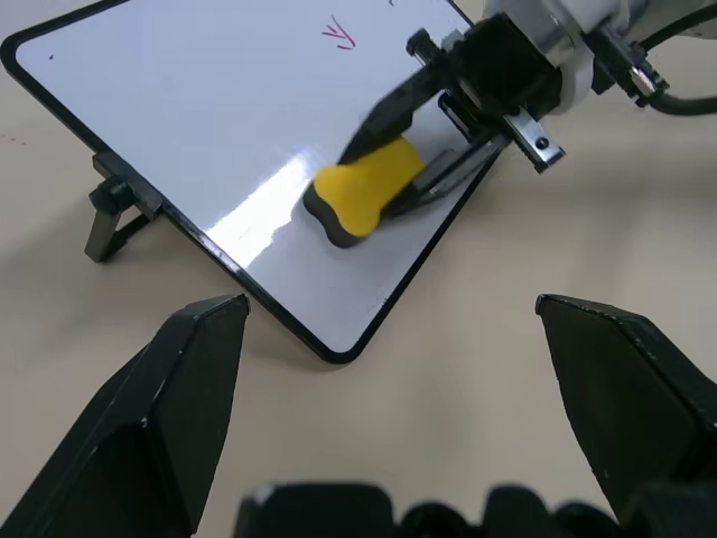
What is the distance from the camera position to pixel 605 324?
7.7 cm

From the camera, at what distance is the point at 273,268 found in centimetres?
19.0

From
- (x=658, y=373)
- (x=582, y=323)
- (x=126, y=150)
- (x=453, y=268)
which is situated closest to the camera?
(x=658, y=373)

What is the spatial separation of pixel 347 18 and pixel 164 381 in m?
0.256

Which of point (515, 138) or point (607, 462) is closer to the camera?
point (607, 462)

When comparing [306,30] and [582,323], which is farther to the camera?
[306,30]

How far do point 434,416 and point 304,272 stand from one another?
83mm

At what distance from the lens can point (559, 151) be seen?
7.64 inches

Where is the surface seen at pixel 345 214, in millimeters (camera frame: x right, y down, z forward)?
(-6, -26, 202)

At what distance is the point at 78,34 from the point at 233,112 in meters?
0.068

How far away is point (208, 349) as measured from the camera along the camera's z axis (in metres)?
0.077

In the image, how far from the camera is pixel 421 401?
0.189 meters

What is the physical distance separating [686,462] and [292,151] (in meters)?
0.191

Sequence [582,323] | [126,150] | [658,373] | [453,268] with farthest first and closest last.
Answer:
[453,268]
[126,150]
[582,323]
[658,373]

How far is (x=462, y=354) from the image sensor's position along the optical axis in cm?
20.4

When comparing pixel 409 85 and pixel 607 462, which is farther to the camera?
pixel 409 85

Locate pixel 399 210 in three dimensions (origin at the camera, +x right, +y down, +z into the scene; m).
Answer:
(0.019, -0.029, 0.211)

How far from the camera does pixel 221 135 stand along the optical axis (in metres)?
0.198

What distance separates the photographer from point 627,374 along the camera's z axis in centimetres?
7.1

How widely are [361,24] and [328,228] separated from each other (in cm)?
14.0

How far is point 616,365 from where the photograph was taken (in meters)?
0.074

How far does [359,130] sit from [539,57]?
83 mm

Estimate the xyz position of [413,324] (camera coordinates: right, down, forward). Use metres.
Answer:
(0.027, 0.026, 0.215)
